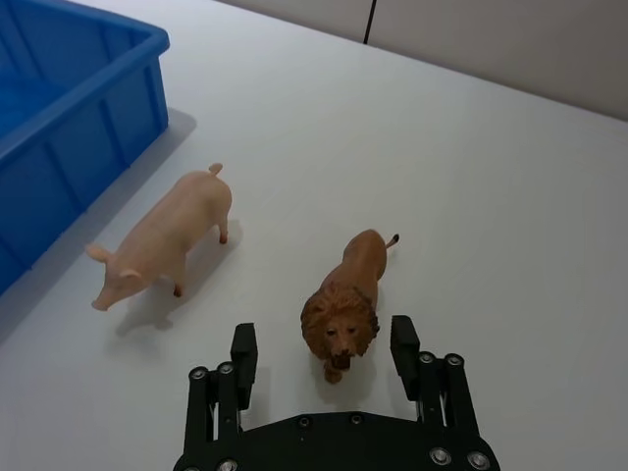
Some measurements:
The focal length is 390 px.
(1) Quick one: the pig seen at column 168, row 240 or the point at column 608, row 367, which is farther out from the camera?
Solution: The point at column 608, row 367.
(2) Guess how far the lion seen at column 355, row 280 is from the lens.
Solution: 0.175 m.
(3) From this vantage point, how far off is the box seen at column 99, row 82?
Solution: 0.220 m.
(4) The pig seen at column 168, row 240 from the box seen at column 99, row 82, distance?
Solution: 0.109 m.
